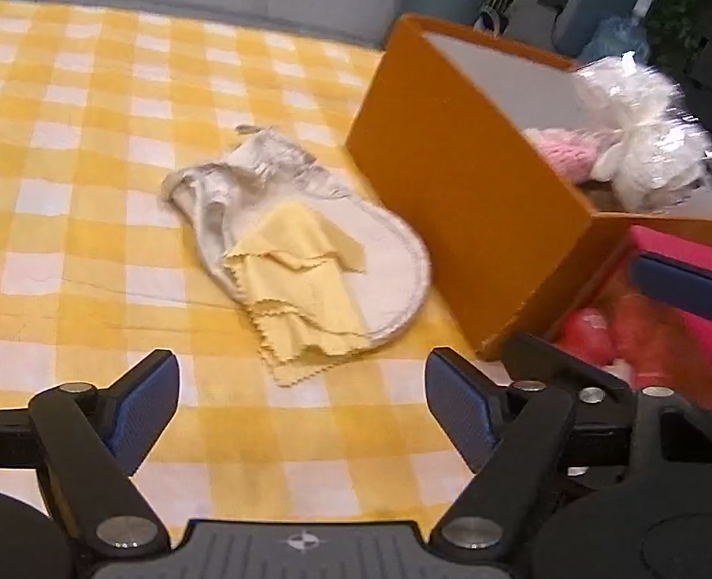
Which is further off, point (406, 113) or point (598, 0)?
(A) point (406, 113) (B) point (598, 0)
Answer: B
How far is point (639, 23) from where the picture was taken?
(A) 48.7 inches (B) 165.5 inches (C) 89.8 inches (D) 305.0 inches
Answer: C
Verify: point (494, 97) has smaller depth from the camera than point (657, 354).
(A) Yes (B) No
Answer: B
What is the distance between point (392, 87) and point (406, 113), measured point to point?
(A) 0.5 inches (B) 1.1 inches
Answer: B
